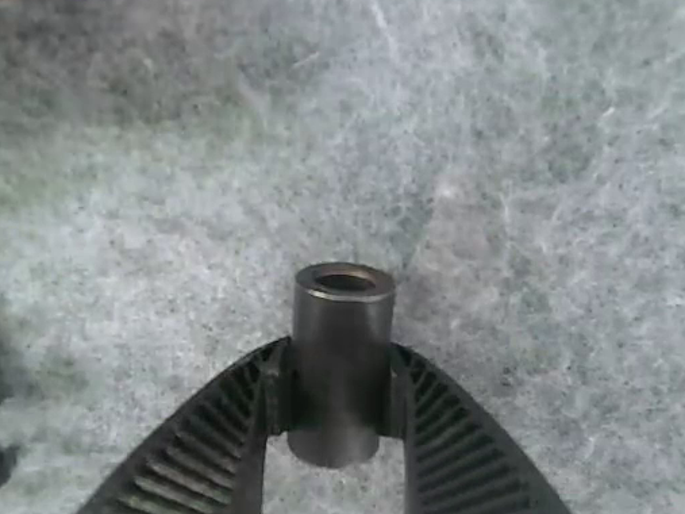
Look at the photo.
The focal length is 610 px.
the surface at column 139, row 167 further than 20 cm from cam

no

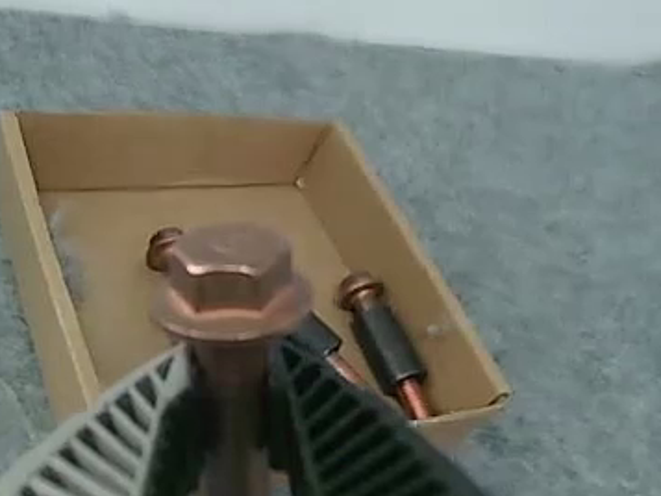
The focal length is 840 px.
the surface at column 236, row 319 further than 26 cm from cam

no

